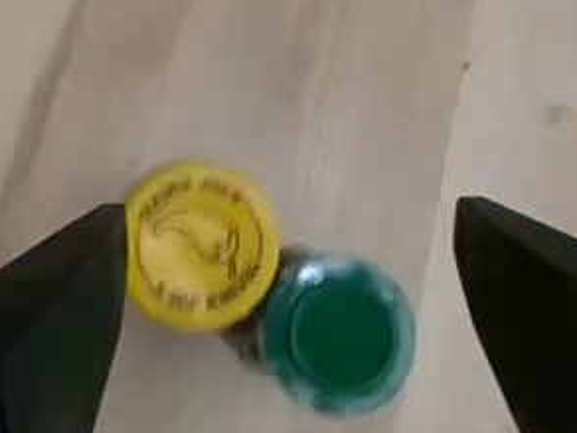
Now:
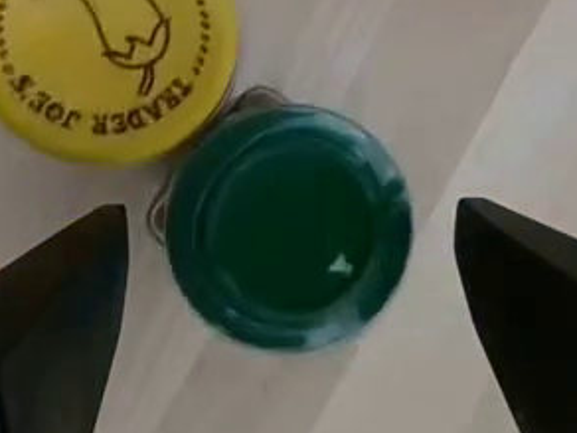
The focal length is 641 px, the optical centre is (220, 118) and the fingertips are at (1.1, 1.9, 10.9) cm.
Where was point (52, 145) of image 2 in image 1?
[185, 323]
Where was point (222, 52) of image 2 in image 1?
[271, 238]
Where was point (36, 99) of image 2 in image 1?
[170, 297]
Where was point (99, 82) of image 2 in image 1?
[204, 276]
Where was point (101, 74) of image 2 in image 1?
[204, 271]
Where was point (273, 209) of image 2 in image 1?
[329, 327]
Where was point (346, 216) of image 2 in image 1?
[372, 321]
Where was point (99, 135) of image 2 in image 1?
[212, 309]
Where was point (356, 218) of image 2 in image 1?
[378, 321]
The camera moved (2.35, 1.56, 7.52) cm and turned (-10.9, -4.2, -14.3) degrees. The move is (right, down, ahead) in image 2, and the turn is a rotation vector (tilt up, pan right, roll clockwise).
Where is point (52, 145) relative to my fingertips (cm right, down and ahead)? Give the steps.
In image 1: (185, 323)
Lens distortion: small
Corrected for the turn = (185, 323) rotated by (10.9, 4.2, 14.3) degrees = (199, 187)
Shift in x = 199 - 52 = 147 px
Pixels from centre = 199 - 220 = -21 px
Depth = (focal length × move right - pixels from centre × move ahead) / shift = (641 × 2.35 - (-21) × 7.52) / 147 = (1506.35 - (-157.92)) / 147 = 1664.27 / 147 = 11.3 cm
Right of the camera = (x - centre x) × depth / focal length = (52 - 220) × 11.3 / 641 = -3.0 cm
Down from the camera = (y - centre y) × depth / focal length = (145 - 118) × 11.3 / 641 = 0.5 cm
Offset = (right, down, depth) - fingertips = (-3.0, 0.5, 11.3) - (1.1, 1.9, 10.9) = (-4.1, -1.4, 0.4) cm
If I closed now, would that point be between the fingertips? maybe
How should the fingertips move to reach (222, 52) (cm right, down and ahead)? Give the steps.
In image 1: (271, 238)
Lens distortion: small
Corrected for the turn = (271, 238) rotated by (10.9, 4.2, 14.3) degrees = (301, 131)
Shift in x = 301 - 222 = 79 px
Pixels from centre = 301 - 220 = 81 px
Depth = (focal length × move right - pixels from centre × move ahead) / shift = (641 × 2.35 - 81 × 7.52) / 79 = (1506.35 - 609.12) / 79 = 897.23 / 79 = 11.4 cm
Right of the camera = (x - centre x) × depth / focal length = (222 - 220) × 11.4 / 641 = 0.0 cm
Down from the camera = (y - centre y) × depth / focal length = (52 - 118) × 11.4 / 641 = -1.2 cm
Offset = (right, down, depth) - fingertips = (0.0, -1.2, 11.4) - (1.1, 1.9, 10.9) = (-1.1, -3.1, 0.5) cm
If I closed now, would that point be between the fingertips? no
